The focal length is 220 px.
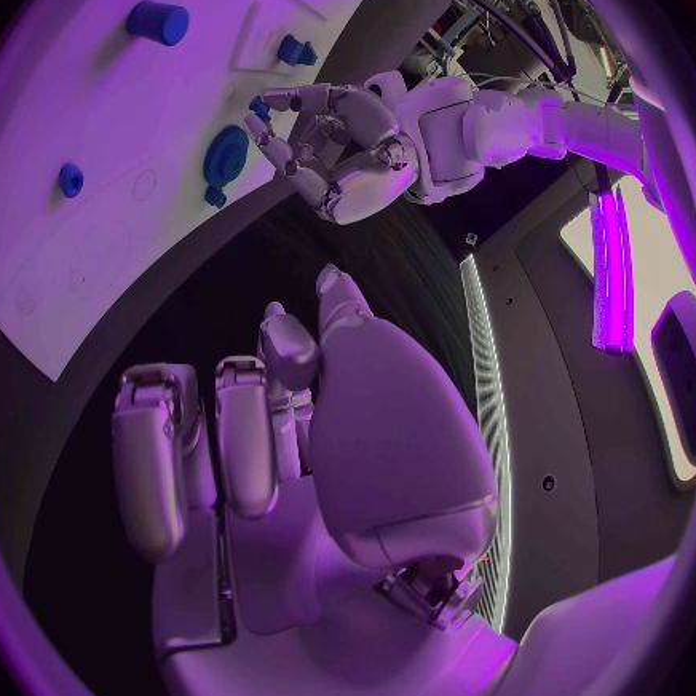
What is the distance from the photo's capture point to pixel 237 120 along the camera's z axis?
15.4 cm

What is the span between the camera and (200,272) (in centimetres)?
30.6

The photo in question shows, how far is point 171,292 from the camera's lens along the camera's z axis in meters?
0.256

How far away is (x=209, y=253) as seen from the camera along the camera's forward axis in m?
0.321

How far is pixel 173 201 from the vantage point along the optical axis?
0.149m

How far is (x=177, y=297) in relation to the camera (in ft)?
0.874

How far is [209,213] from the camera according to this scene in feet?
0.729

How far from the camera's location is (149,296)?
0.208 m
